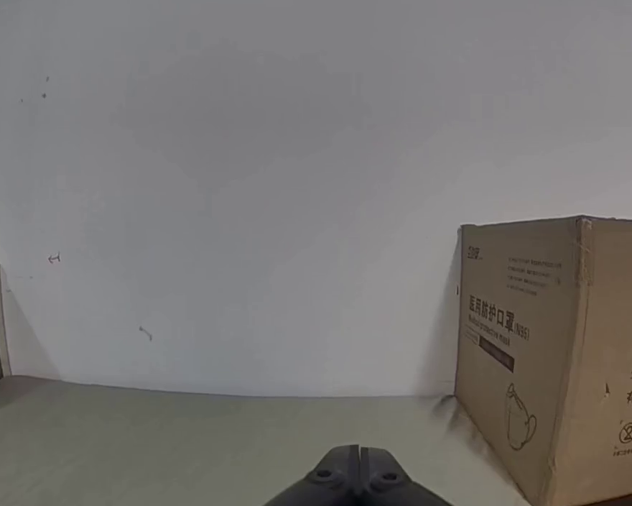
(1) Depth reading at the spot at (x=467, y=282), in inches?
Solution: ~41.3 inches
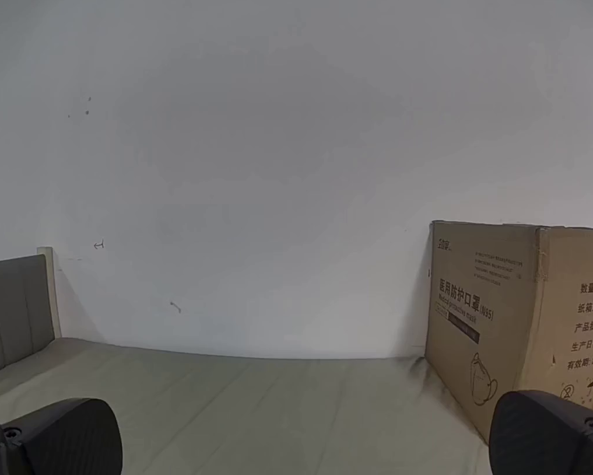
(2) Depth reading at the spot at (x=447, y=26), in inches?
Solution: ~41.3 inches
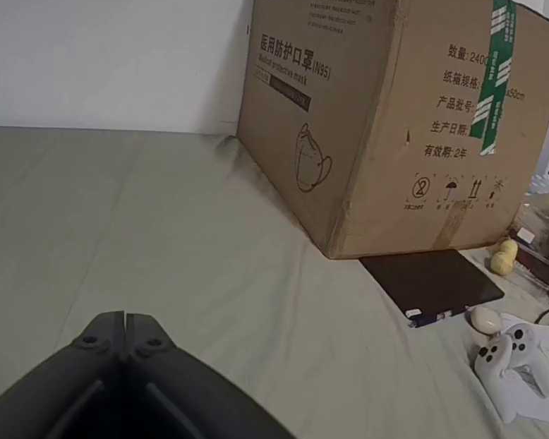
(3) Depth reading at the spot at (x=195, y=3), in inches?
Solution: ~37.2 inches
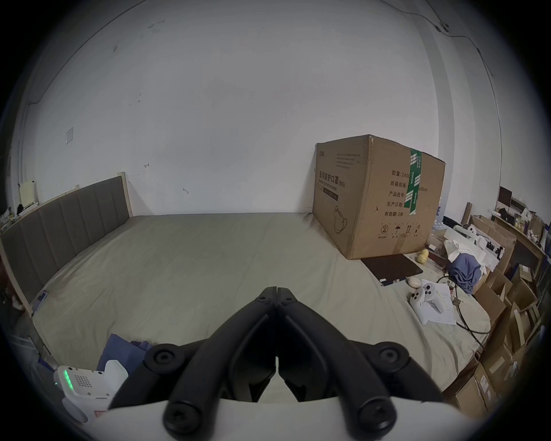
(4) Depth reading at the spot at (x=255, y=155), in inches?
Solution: ~40.0 inches
